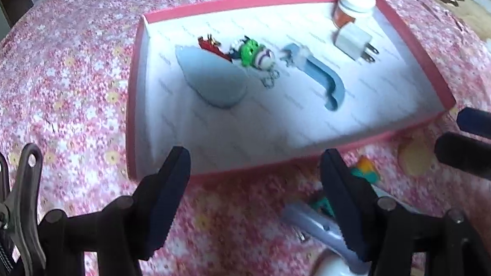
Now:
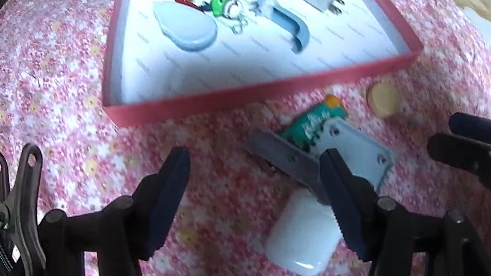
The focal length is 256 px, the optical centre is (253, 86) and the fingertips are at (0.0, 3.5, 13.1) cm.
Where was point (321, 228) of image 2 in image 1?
out of view
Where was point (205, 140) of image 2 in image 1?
[237, 207]
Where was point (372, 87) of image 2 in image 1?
[404, 146]
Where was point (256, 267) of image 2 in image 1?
out of view
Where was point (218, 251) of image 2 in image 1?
out of view
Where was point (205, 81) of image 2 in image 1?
[236, 143]
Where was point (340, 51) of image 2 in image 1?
[374, 106]
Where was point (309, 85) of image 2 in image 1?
[344, 148]
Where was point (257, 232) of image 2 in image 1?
out of view
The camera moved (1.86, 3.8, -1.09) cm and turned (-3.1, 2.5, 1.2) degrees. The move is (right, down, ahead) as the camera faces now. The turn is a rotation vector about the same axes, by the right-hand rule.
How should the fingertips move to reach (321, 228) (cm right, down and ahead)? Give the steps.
Same point in image 1: out of view, so can't triangulate
Depth by eye ≈ 13.7 cm
Right of the camera ≈ 4.2 cm
Down from the camera ≈ 8.8 cm
From the fingertips = (right, down, depth) − fingertips = (4.2, 8.8, 13.7) − (0.0, 3.5, 13.1) = (4.2, 5.3, 0.6) cm
Between the fingers? no
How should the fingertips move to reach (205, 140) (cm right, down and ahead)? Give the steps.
Same point in image 1: (237, 207)
Lens distortion: too large to triangulate
Depth by eye ≈ 18.3 cm
Right of the camera = (x − centre x) × depth ÷ focal length = (205 − 253) × 18.3 ÷ 256 = -3.4 cm
Down from the camera = (y − centre y) × depth ÷ focal length = (140 − 86) × 18.3 ÷ 256 = 3.9 cm
From the fingertips = (right, down, depth) − fingertips = (-3.4, 3.9, 18.3) − (0.0, 3.5, 13.1) = (-3.4, 0.4, 5.2) cm
Between the fingers? no
